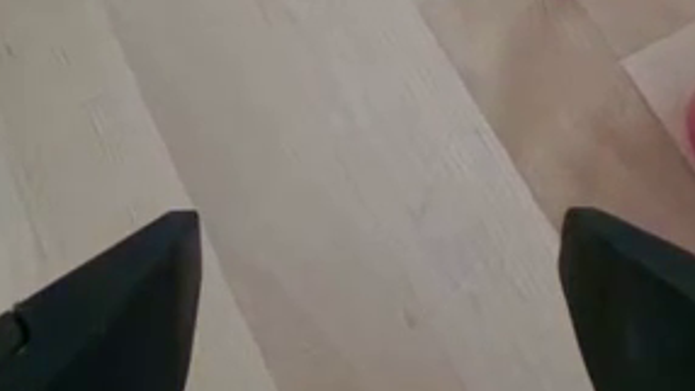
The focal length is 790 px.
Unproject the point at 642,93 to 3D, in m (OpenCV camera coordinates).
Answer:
(0.093, -0.033, 0.251)

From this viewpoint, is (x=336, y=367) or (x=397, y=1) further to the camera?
(x=397, y=1)

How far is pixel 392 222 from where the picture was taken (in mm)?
241

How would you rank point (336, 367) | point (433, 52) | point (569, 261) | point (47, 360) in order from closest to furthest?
point (47, 360) → point (569, 261) → point (336, 367) → point (433, 52)

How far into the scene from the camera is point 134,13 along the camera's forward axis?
25.8 cm

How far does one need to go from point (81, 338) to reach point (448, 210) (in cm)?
18.1

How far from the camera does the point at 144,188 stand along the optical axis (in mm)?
244

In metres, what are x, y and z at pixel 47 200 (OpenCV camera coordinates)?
(-0.093, 0.001, 0.243)

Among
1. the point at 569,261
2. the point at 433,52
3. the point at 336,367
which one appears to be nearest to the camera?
the point at 569,261

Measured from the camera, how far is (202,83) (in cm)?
25.2

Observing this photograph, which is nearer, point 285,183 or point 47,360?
point 47,360

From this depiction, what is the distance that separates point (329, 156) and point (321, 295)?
4.2cm

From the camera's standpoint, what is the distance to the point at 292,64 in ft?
0.832

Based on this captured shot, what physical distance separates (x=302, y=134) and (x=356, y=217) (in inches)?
1.23

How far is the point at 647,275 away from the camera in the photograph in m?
0.087

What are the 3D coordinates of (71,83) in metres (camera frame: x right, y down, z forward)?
(-0.090, -0.037, 0.252)

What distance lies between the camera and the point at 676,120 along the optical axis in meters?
0.249

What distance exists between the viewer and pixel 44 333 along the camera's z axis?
0.230 ft

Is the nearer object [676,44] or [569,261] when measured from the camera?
[569,261]

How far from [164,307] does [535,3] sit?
8.01 inches

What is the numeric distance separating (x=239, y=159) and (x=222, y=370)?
6.3 cm

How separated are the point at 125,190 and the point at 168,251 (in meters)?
0.161

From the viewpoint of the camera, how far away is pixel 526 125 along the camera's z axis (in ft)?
0.815
